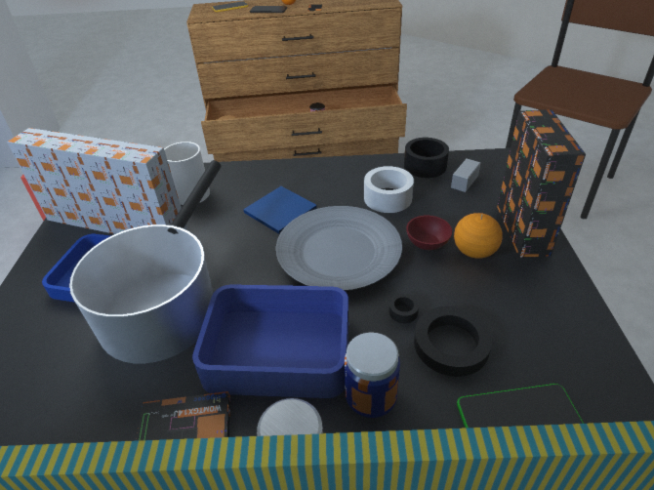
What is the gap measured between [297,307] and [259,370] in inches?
6.30

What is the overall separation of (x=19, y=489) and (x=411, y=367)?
1.733 feet

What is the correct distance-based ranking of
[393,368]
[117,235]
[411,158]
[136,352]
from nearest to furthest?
[393,368], [136,352], [117,235], [411,158]

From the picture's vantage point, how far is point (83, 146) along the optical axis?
0.893 metres

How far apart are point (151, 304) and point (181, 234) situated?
13.2 cm

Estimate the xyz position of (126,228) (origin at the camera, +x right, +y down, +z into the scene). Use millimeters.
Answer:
(-399, -32, 979)

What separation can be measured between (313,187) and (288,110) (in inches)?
48.33

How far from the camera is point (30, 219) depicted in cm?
229.9

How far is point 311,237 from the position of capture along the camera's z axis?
96.4 centimetres

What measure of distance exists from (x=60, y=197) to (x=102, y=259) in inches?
10.20

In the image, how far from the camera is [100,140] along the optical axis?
910mm

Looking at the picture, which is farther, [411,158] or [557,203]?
[411,158]

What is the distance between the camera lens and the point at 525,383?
28.10 inches

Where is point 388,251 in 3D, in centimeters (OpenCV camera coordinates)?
(11.3, 1.1, 91.3)

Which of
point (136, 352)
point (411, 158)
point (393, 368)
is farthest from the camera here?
point (411, 158)

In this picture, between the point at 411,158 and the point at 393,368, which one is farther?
the point at 411,158

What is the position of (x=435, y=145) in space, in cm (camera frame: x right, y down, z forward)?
(25.2, -23.0, 113.8)

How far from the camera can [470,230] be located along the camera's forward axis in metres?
0.863

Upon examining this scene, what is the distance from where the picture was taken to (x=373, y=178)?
1.048 metres

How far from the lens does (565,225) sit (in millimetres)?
2103

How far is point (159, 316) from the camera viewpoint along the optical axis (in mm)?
709

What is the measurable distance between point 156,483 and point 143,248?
23.36 inches
